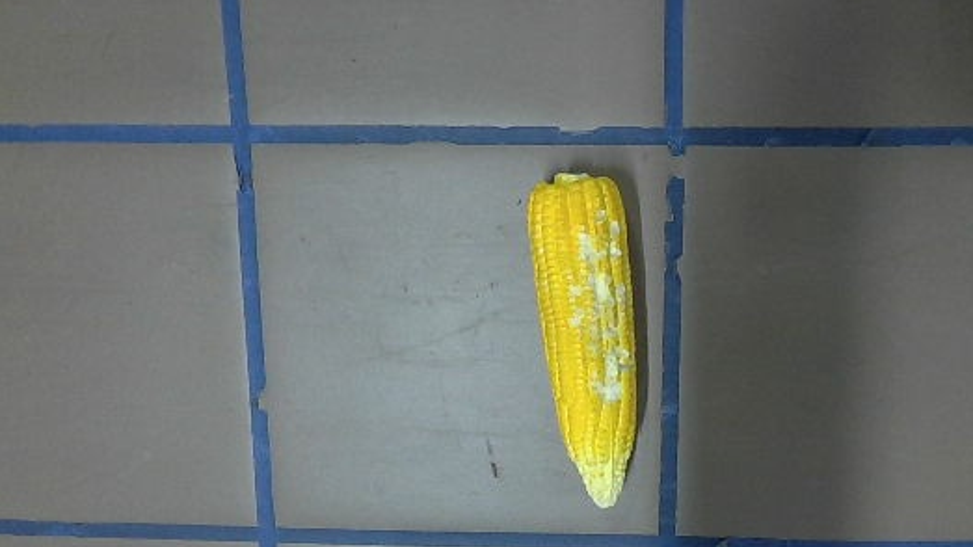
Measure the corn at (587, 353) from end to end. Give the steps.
Actual size ≈ 18.8 cm
Edge pixels: (572, 174), (601, 506)
Apparent size = √((601 - 572)² + (506 - 174)²) = 333 px
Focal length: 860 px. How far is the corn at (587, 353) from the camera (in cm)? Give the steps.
Depth = focal length · actual size / apparent size = 860 · 18.8 / 333 = 48.6 cm
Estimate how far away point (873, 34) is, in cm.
45.4
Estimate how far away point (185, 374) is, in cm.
50.5
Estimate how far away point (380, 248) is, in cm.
48.6
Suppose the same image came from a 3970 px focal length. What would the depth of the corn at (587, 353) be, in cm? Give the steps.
Depth = focal length · actual size / apparent size = 3970 · 18.8 / 333 = 224.1 cm
